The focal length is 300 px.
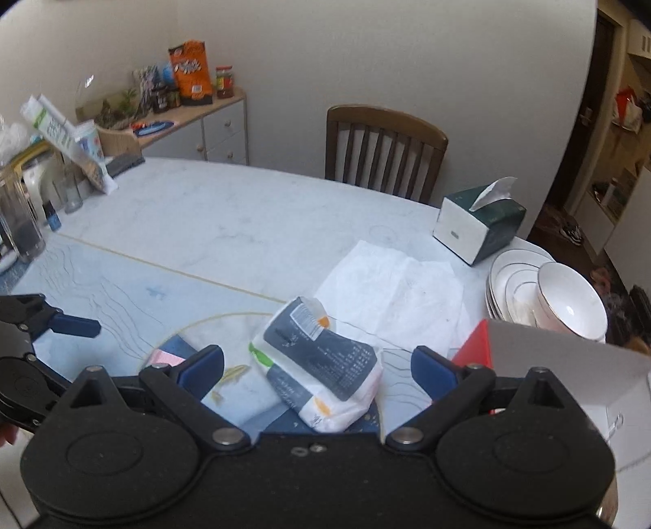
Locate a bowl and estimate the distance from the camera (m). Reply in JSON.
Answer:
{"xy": [570, 301], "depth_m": 0.277}

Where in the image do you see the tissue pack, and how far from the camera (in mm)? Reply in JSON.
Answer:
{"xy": [322, 366], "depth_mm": 234}

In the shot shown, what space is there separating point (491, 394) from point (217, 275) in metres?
0.343

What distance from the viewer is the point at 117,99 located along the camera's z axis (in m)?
0.692

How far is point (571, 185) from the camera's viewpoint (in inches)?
81.15

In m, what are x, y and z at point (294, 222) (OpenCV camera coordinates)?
(-0.037, -0.084, 0.455)

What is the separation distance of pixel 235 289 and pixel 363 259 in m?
0.170

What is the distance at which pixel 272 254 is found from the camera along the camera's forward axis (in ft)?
1.317

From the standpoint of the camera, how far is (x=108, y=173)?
22.22 inches

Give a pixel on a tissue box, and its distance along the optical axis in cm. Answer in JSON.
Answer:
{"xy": [480, 221], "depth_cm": 36.6}

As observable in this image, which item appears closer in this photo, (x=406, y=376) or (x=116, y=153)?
(x=406, y=376)

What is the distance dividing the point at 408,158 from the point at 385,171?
4.15 inches

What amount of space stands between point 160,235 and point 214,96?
2.870 ft

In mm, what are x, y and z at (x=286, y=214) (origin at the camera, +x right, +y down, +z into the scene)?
(-51, -100, 471)

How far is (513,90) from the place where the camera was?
2.458 ft

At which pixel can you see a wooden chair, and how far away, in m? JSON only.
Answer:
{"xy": [383, 146], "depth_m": 1.060}

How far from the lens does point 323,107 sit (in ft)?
3.359

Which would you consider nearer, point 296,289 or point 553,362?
point 553,362

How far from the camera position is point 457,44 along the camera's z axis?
2.342 feet

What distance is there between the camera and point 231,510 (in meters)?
0.037

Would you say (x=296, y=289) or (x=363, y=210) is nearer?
(x=296, y=289)
